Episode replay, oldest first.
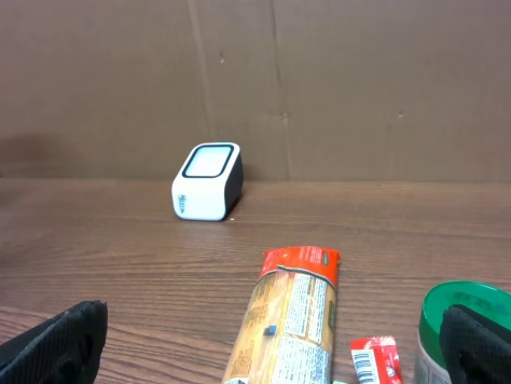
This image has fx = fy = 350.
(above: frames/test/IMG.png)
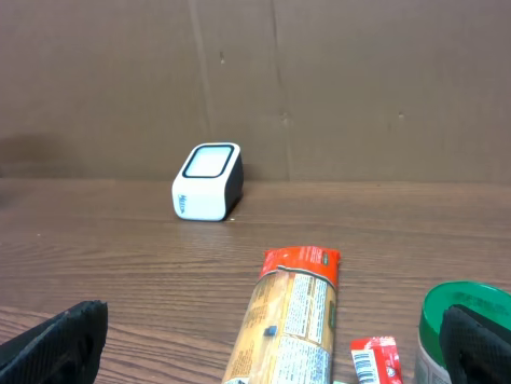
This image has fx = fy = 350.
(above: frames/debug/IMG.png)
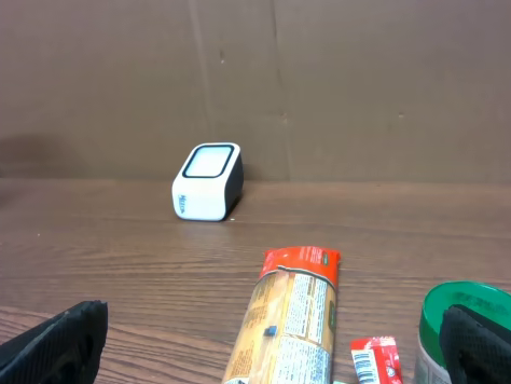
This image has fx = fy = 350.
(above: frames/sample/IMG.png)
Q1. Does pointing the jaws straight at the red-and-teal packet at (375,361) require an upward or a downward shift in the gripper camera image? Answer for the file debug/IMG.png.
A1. Down

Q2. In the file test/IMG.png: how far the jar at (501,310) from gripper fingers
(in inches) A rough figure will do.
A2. 8 inches

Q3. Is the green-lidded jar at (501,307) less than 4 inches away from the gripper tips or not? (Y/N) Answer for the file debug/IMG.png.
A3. N

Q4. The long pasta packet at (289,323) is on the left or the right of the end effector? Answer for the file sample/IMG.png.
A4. Right

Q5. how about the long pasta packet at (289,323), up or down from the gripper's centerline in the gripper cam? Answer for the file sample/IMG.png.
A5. Down

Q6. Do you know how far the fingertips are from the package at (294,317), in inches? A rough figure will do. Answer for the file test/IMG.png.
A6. 8 inches

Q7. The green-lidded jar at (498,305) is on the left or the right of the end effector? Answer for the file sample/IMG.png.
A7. Right

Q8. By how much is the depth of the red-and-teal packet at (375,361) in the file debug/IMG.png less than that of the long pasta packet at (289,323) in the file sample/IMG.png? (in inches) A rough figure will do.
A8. 2 inches

